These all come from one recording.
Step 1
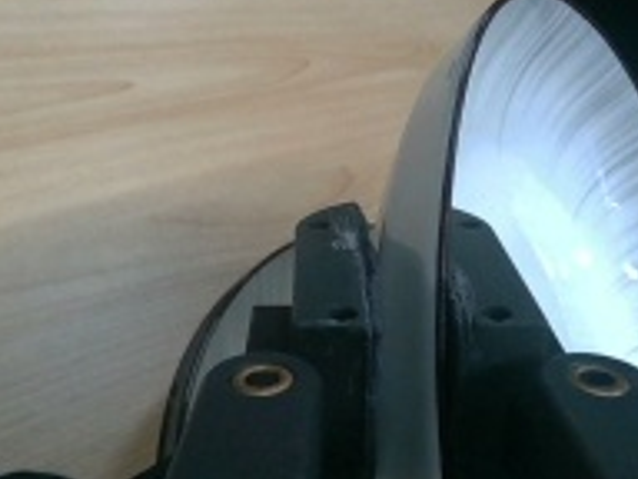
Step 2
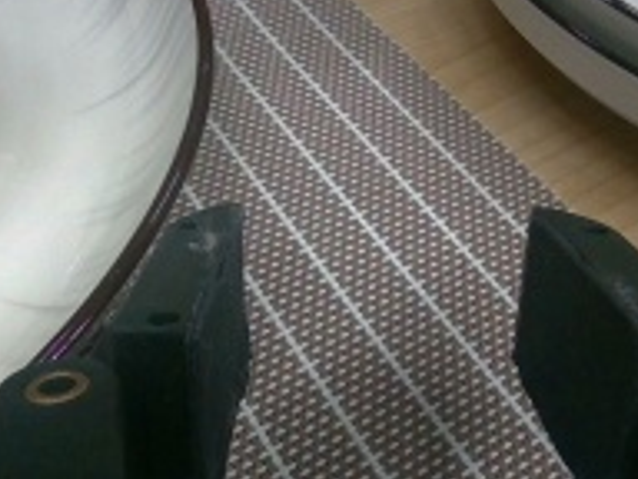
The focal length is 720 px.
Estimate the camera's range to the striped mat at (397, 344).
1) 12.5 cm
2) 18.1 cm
1
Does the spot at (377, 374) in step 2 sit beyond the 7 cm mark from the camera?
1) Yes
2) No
1
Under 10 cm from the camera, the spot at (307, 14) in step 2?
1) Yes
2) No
2
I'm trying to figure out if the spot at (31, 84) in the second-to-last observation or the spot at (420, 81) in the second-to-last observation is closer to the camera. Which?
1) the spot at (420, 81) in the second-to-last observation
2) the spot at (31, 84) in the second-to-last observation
2
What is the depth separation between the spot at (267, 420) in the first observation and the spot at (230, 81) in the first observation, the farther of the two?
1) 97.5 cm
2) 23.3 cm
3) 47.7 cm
2
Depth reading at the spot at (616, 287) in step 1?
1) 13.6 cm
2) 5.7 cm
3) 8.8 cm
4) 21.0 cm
4
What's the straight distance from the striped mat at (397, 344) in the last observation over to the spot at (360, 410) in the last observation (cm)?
1.4 cm
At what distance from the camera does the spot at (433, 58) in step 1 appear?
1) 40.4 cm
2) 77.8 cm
1
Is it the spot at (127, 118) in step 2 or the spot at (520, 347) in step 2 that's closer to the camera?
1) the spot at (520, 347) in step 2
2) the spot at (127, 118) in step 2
1
